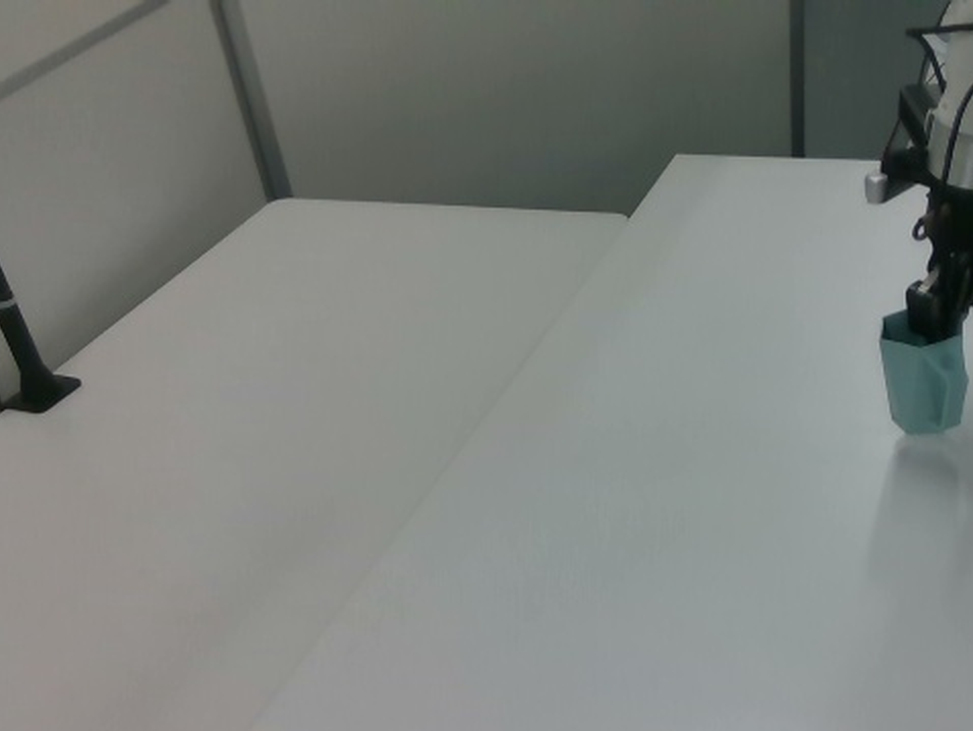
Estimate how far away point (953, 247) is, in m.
1.118
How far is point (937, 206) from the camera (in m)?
1.109
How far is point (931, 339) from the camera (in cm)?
120.4
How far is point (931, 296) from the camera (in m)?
1.124
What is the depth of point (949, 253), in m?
1.121
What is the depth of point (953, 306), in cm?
116.9
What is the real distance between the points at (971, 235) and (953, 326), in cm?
11.4
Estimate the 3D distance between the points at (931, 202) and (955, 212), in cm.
3.0
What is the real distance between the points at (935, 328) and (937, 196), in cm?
14.0
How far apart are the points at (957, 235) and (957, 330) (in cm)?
12.5
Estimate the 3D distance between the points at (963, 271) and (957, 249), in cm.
2.6
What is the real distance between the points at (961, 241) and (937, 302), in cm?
6.0
